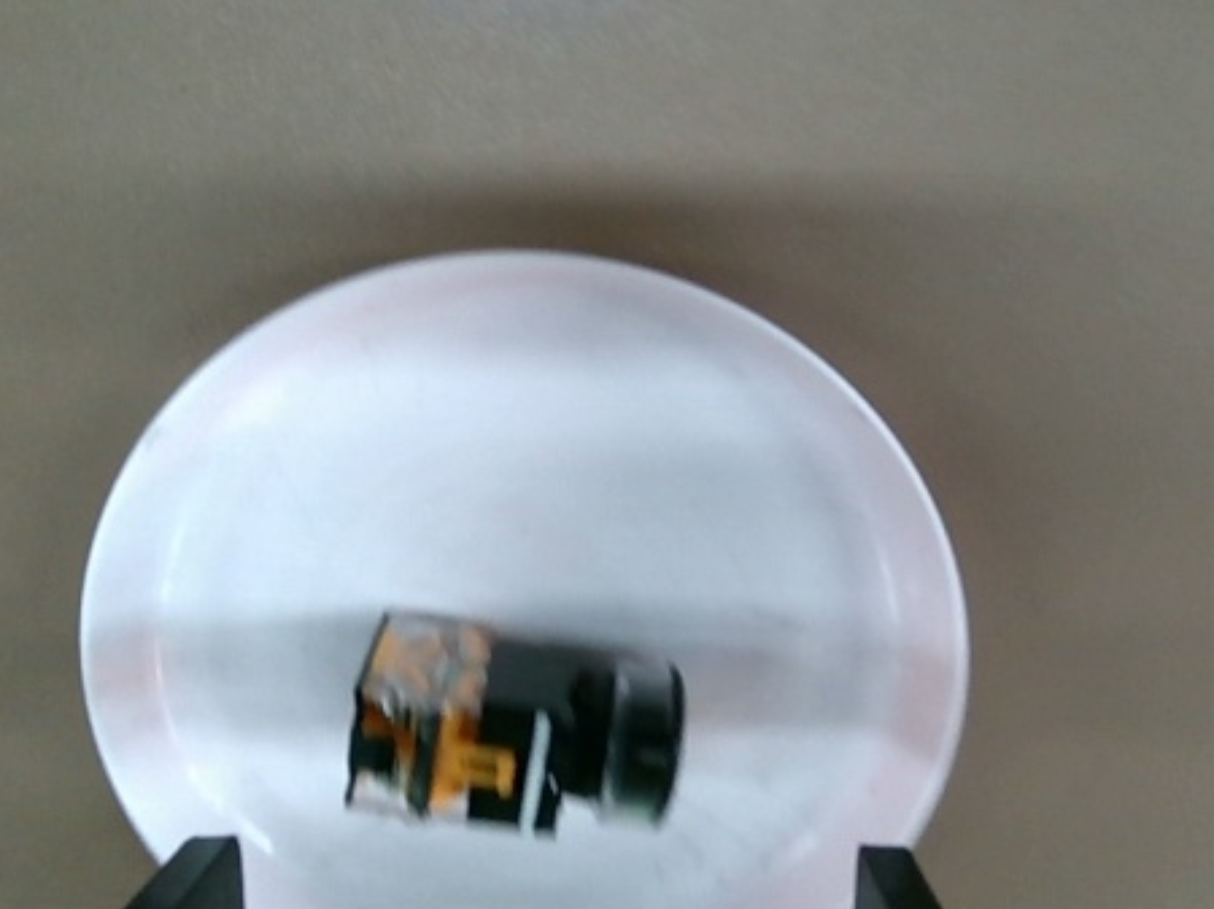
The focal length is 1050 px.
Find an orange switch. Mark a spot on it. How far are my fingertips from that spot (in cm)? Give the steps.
Where the fingertips would meet: at (558, 870), depth ≈ 16.4 cm
Orange switch: at (511, 721), depth ≈ 20.5 cm
Forward = object depth - fingertip depth = 20.5 - 16.4 = 4.1 cm
Right of the fingertips ≈ -1.2 cm
Down from the fingertips ≈ -1.4 cm
Distance = √(forward² + right² + down²) = √(4.1² + (-1.2)² + (-1.4)²) = 4.5 cm
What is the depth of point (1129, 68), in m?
0.201
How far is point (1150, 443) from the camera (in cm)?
22.5
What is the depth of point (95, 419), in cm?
21.8
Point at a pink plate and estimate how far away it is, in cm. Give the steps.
Position in the image: (540, 376)
Edges: (79, 646), (967, 646)
Size in the image = 967 - 79 = 888 px
True size ≈ 18.3 cm
Depth = focal length × true size / size in the image = 1050 × 18.3 / 888 = 21.6 cm
